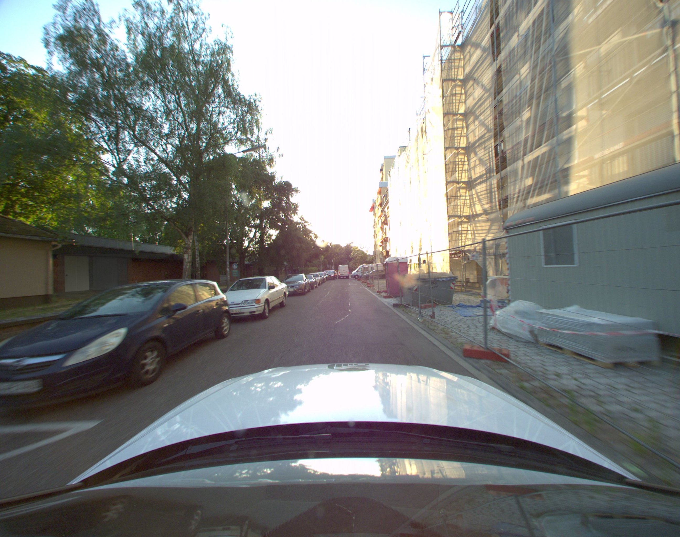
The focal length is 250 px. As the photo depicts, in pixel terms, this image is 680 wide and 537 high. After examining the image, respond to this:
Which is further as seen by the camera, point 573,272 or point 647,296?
point 573,272

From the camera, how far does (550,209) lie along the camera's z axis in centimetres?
536

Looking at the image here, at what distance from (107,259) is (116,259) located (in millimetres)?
1017

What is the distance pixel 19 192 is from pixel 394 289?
2290 centimetres

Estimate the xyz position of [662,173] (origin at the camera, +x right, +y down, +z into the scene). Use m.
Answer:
(4.50, -1.31, 3.61)

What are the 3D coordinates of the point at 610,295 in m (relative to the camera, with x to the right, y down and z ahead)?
(4.46, 0.48, 4.27)

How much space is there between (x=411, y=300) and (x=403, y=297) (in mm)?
1730

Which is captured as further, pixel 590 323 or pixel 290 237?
pixel 290 237

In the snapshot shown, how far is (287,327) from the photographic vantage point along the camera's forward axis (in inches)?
270

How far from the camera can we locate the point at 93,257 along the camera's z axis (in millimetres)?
20868

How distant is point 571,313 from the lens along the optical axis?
4.34m

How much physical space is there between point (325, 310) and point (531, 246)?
6.70 m

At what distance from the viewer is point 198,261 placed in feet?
66.2

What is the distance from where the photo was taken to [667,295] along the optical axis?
3.53 metres

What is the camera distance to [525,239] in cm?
606

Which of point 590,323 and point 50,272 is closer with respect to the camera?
point 590,323

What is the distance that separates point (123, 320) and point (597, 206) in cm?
767

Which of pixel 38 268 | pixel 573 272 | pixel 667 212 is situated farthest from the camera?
pixel 38 268

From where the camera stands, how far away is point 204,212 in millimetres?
12333

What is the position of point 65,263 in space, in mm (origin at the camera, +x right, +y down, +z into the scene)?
(-20907, -250, 19080)

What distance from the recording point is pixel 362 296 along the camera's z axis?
15.1 meters

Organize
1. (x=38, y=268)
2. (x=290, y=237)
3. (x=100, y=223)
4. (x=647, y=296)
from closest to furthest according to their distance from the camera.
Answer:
(x=647, y=296) < (x=100, y=223) < (x=38, y=268) < (x=290, y=237)

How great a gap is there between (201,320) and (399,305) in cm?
750
